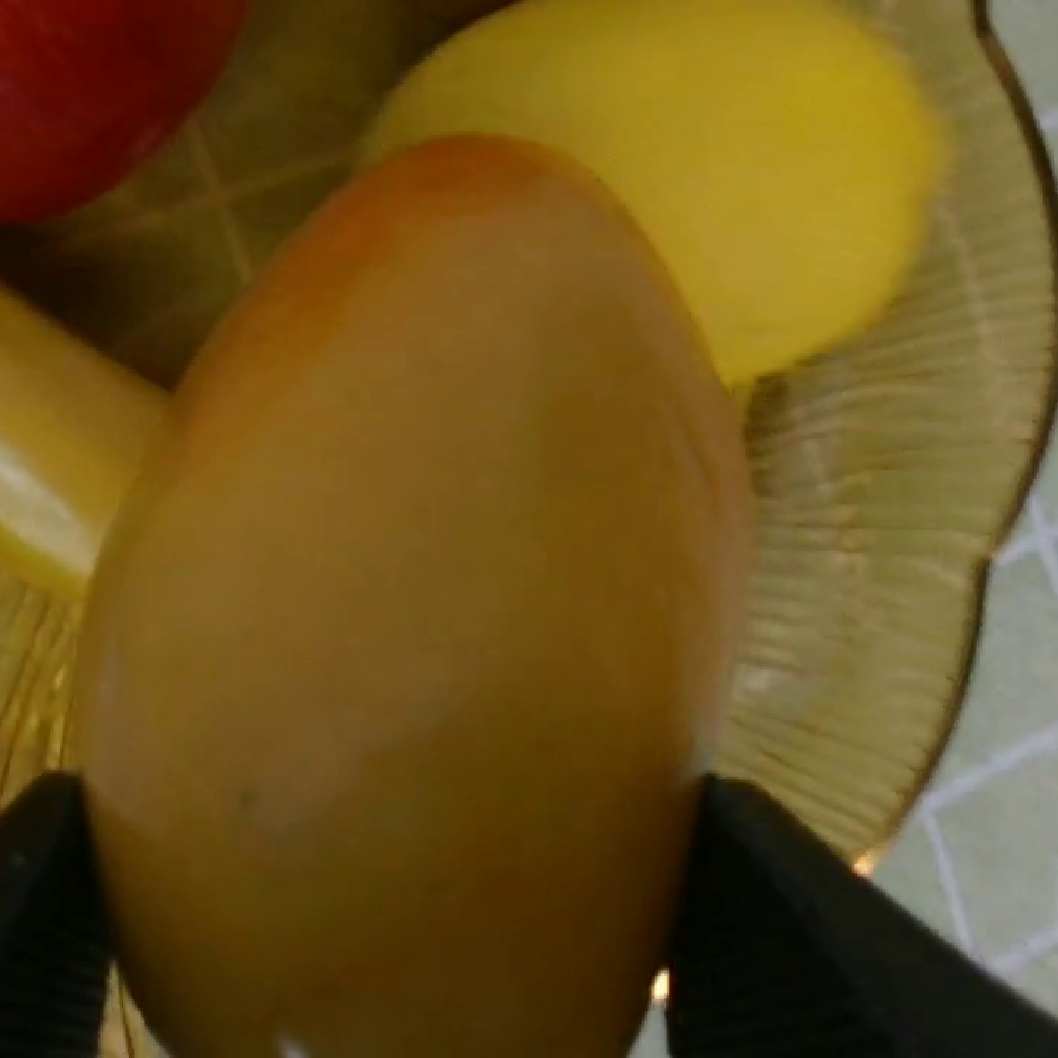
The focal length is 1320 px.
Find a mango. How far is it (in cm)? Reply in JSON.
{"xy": [431, 587], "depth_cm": 9.6}
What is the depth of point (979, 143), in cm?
23.0
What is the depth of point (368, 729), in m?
0.09
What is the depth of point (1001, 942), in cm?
27.9
